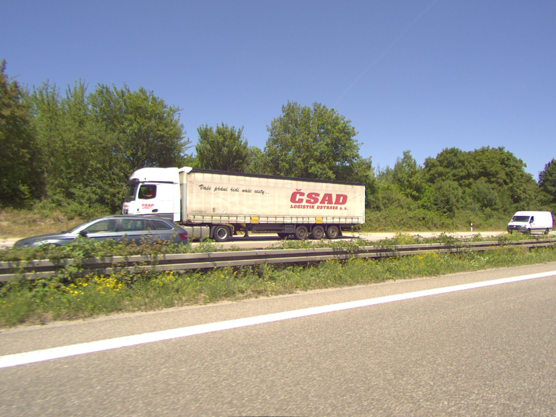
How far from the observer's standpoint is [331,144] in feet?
134

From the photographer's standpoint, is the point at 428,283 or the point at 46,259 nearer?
the point at 46,259

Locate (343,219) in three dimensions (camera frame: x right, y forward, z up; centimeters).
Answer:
(467, 2467, -76)

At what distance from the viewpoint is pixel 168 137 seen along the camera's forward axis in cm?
2773

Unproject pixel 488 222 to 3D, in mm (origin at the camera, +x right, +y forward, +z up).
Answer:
(32636, 53987, -2039)

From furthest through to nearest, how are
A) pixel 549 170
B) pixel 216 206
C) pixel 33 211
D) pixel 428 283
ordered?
pixel 549 170, pixel 33 211, pixel 216 206, pixel 428 283

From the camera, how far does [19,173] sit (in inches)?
958

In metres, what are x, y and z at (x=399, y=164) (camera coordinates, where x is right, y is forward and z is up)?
(18.92, 53.96, 6.52)

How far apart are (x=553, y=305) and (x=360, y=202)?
19.9 m

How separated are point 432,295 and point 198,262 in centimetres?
455

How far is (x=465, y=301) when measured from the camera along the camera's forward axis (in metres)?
6.10

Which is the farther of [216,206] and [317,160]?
[317,160]

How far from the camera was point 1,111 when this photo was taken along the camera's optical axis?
22224 millimetres

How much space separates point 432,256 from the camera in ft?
33.1

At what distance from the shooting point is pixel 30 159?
25.1 meters

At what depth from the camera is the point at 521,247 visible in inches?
543

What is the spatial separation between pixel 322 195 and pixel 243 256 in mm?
16860

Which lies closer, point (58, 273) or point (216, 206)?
point (58, 273)

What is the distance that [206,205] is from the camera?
756 inches

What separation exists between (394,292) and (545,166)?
8525 centimetres

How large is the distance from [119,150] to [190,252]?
24708mm

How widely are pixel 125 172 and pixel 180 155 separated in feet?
23.0

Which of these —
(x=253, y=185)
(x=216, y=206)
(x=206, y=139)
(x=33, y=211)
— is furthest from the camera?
(x=206, y=139)
